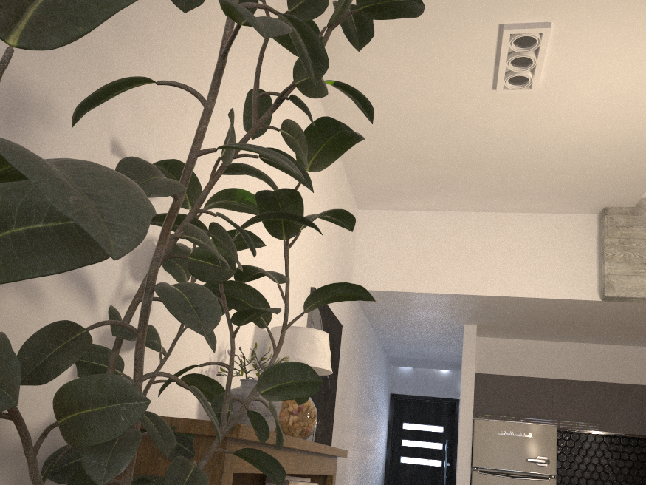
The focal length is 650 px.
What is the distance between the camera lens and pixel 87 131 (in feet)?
5.96

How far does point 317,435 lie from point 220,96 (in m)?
2.89

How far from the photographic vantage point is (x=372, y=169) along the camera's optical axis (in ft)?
18.6

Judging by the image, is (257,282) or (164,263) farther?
(257,282)

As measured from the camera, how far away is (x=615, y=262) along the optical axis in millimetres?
5724

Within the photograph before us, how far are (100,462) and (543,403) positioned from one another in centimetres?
685

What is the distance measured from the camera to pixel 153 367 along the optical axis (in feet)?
7.28

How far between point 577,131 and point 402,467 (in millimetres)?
6897

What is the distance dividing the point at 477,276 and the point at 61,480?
16.3 feet

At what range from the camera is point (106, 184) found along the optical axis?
0.51 metres

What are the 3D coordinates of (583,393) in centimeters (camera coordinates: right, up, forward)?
(282, -163, 699)

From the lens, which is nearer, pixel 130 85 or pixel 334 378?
pixel 130 85

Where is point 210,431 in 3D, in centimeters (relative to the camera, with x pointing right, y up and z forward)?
(-30, -51, 172)

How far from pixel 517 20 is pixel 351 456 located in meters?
4.60

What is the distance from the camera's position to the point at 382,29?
3.91 m

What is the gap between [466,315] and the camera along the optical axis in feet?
22.3

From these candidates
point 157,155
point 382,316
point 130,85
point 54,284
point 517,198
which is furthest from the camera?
point 382,316

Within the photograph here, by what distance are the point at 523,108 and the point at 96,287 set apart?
3504 mm

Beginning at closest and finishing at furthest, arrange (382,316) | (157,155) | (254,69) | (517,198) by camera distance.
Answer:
(157,155) → (254,69) → (517,198) → (382,316)

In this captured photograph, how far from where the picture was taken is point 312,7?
5.00 feet

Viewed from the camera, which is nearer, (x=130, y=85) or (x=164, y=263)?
(x=130, y=85)

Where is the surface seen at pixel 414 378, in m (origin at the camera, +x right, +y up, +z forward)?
(1.48, -2.19, 10.42)

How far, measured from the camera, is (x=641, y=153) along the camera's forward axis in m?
4.96
